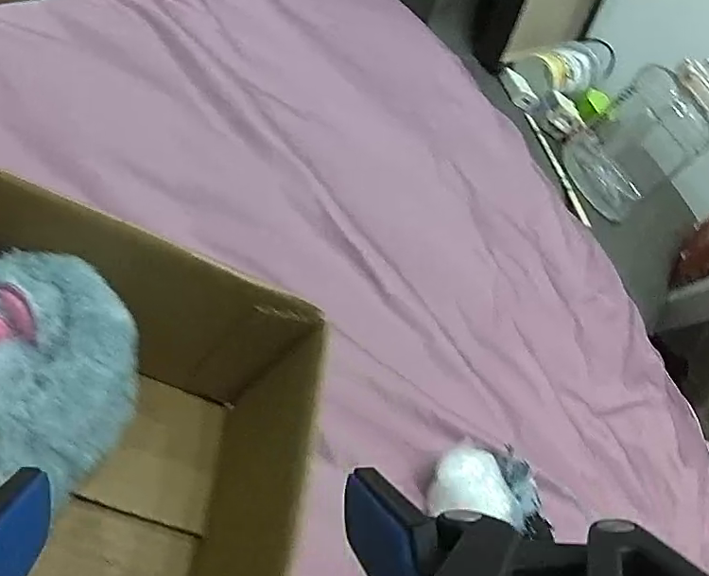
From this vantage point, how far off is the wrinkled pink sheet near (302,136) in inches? Close to 18.4 inches.
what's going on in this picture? a gripper with blue-padded fingers is over a bed with a pink sheet, where a fuzzy grey-blue item sits in a cardboard box and a small white and grey fluffy thing lies outside it.
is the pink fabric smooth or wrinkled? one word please wrinkled
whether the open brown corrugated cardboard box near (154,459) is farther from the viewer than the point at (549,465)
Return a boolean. false
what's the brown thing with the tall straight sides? a cardboard box
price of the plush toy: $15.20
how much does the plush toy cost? the plush toy costs $15.20.
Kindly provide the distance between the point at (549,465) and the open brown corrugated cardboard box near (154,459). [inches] About 11.2 inches, straight-line.
